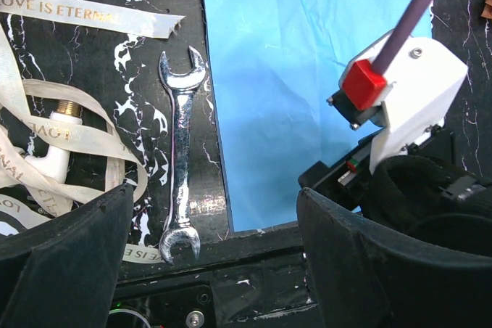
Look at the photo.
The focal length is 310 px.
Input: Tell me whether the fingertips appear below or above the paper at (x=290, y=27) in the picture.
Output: below
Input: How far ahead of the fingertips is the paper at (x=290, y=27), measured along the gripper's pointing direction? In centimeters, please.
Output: 24.2 cm
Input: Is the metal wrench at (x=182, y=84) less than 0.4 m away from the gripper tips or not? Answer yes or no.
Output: yes
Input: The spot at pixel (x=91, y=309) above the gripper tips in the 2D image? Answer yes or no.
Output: no
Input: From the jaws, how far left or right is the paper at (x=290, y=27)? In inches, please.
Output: right 3.2 in
